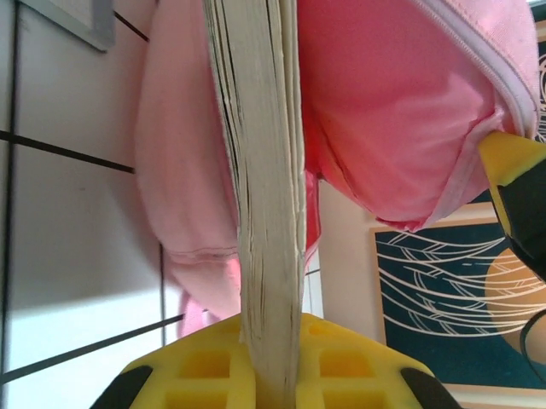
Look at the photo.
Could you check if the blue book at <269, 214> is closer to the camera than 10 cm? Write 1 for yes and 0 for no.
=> 1
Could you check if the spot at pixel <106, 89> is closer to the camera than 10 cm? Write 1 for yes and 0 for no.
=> 0
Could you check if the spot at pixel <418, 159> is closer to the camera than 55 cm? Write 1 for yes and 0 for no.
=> 1
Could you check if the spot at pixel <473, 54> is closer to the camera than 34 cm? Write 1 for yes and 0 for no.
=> 1
